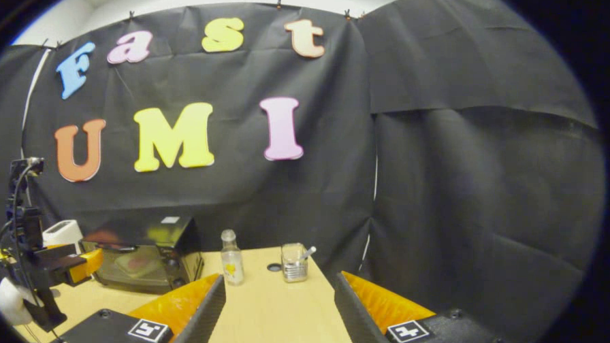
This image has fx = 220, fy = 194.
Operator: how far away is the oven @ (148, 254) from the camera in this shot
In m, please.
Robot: 0.407
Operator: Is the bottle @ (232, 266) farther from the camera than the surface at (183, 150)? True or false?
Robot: False
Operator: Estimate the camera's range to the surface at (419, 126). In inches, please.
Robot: 29.5
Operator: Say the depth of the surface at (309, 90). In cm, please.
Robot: 89.5
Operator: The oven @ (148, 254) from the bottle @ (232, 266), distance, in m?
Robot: 0.240
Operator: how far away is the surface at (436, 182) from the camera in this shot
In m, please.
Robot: 0.679
